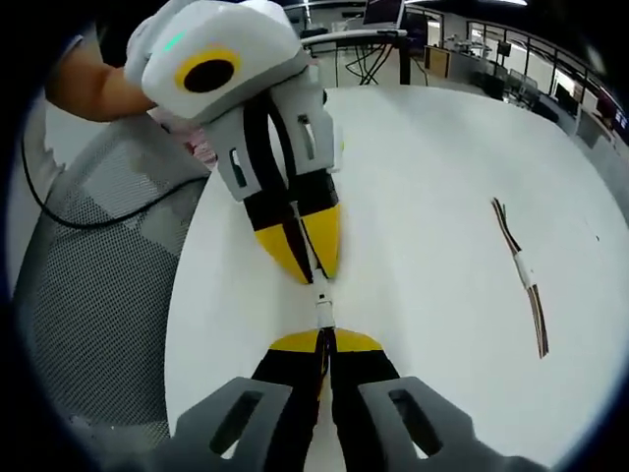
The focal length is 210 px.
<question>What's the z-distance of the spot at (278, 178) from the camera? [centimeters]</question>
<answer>About 13.3 centimeters.</answer>
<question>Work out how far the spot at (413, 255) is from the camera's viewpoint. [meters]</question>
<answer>About 0.145 meters.</answer>
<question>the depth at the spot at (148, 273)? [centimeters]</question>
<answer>About 16.8 centimeters.</answer>
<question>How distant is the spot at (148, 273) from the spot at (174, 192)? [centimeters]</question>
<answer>About 11.1 centimeters.</answer>
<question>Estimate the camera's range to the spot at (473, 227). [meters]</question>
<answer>About 0.149 meters.</answer>
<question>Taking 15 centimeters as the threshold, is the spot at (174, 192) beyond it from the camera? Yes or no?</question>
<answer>Yes.</answer>
